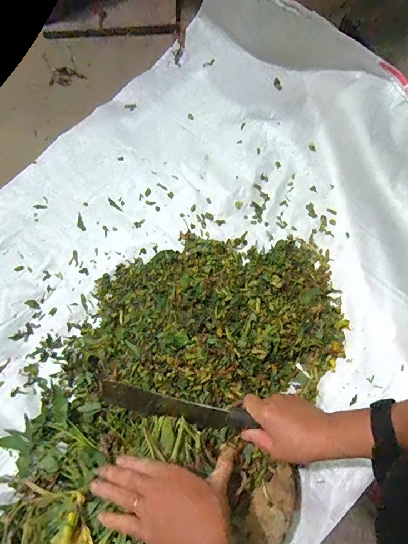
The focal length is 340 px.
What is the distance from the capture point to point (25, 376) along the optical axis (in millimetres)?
561

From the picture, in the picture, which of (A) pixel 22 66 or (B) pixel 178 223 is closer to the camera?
(B) pixel 178 223

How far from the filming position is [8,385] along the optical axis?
21.68 inches

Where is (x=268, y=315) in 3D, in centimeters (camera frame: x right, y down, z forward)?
(10.1, 6.9, 54.3)

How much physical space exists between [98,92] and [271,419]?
71.0 cm

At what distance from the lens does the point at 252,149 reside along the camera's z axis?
669 millimetres

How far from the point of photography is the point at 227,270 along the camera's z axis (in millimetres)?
585

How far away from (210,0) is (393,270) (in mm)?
593

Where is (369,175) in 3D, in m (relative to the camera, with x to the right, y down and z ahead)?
(0.279, -0.162, 0.580)

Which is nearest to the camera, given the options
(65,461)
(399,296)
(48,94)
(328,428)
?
(328,428)

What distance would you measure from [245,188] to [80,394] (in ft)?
1.496

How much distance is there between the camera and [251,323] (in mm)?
533

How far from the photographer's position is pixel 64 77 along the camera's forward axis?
0.731 m

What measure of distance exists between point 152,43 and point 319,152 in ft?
1.428

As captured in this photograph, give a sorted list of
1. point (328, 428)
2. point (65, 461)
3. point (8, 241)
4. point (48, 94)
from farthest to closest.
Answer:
point (48, 94)
point (8, 241)
point (65, 461)
point (328, 428)

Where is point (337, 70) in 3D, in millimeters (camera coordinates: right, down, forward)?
(260, -394, 673)

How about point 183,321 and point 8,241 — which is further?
point 8,241

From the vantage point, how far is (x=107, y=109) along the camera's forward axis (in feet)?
2.280

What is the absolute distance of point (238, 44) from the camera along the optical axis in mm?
720

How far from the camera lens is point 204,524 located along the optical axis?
1.083 ft

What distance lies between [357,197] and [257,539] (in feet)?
1.755

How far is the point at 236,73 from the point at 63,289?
554 millimetres
